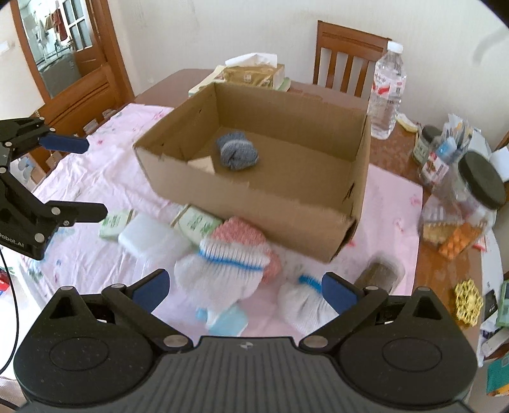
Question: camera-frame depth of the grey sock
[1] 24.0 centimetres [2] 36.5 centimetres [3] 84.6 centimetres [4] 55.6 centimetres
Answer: 2

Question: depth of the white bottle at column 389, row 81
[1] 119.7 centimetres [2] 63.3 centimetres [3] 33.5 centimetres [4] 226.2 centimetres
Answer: 3

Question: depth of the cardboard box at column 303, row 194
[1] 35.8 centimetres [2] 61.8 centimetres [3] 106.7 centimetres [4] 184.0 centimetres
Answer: 1

